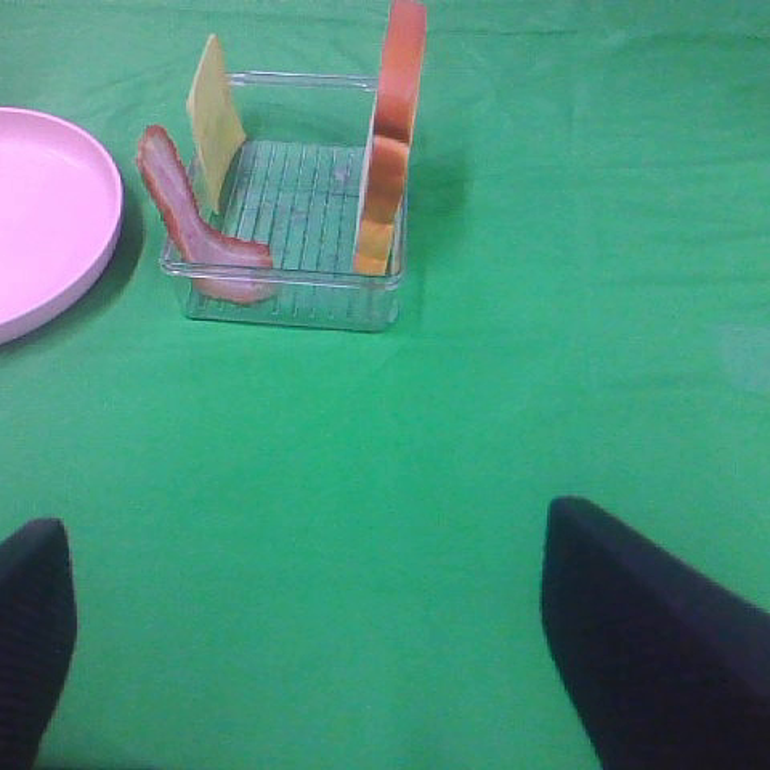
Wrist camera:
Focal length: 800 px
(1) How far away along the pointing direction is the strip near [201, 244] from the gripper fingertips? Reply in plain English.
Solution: The strip near [201, 244] lies ahead of the gripper tips, along the gripper axis, by 0.346 metres.
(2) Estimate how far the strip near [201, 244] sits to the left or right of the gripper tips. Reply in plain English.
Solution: Compared with the fingertips, the strip near [201, 244] sits off to the side by 0.046 metres left.
